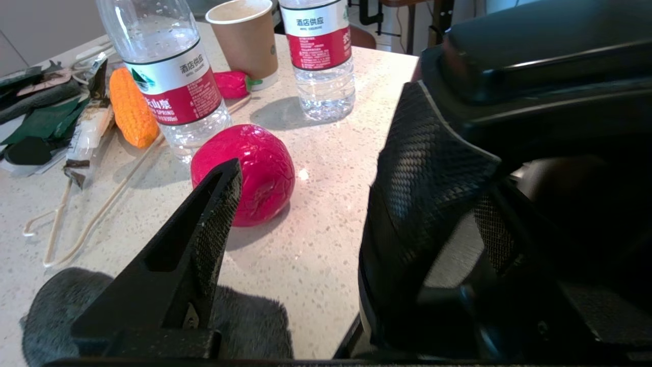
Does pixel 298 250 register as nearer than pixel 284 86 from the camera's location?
Yes

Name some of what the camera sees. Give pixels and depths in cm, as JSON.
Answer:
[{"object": "red ball", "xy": [254, 168], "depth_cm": 23.7}, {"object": "tan paper cup", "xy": [246, 35], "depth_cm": 38.3}]

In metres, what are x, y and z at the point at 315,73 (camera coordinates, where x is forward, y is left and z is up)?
(0.332, 0.011, 0.116)

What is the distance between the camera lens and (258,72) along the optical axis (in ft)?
1.384

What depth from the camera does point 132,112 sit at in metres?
0.365

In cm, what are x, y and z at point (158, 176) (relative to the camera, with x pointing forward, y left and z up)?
(33.8, 17.2, 1.3)

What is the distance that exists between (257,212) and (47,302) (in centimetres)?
13.6

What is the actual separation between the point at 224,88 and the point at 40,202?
0.745 ft

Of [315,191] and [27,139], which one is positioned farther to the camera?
[27,139]

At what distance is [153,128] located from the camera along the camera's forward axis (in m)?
0.366

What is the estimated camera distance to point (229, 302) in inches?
7.84

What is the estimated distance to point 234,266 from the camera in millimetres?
253

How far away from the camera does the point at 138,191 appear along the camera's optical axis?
324 mm

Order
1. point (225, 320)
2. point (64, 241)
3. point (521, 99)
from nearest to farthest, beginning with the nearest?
point (521, 99)
point (225, 320)
point (64, 241)

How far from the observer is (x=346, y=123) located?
36.8cm

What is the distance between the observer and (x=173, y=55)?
251mm

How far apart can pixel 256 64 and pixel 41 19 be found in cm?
145.2

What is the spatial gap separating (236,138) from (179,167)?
0.132 m
